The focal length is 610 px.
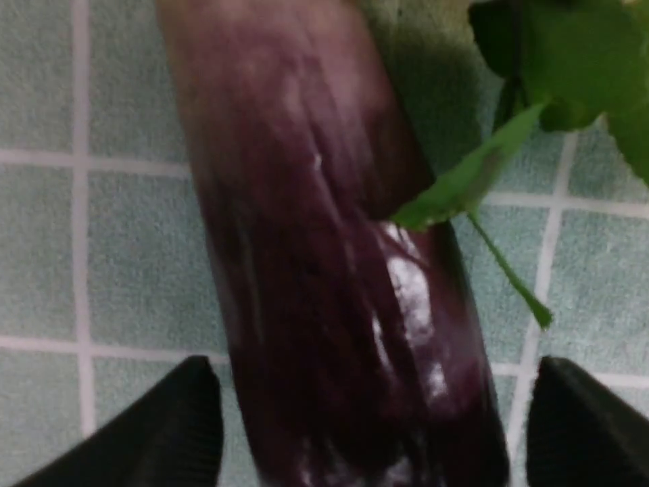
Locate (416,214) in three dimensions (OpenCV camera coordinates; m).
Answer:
(0.013, -0.004, 0.086)

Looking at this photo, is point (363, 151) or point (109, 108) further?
point (109, 108)

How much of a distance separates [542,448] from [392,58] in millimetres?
79

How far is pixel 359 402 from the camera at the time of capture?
8.9 centimetres

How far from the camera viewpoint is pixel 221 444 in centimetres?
12.0

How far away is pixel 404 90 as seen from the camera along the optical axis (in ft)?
0.402

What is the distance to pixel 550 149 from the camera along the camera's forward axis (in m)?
0.125

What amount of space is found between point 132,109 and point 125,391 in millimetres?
61

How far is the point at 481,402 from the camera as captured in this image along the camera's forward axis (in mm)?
96

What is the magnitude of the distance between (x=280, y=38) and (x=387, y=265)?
0.114 feet

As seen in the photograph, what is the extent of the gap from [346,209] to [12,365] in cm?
9.1

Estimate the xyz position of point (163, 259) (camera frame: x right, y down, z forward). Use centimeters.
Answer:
(-3.3, 0.3, 12.9)

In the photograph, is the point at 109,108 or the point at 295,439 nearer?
the point at 295,439

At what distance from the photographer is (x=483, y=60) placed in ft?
0.398

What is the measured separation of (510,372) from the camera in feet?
0.451

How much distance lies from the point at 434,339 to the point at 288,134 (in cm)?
3.7

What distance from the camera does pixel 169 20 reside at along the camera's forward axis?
0.298 feet

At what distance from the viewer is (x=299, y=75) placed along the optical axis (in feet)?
0.279

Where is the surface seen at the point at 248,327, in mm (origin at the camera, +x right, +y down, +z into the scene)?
(-11, 13, 93)

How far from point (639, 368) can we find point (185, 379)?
10.1 cm

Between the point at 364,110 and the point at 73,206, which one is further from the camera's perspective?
the point at 73,206
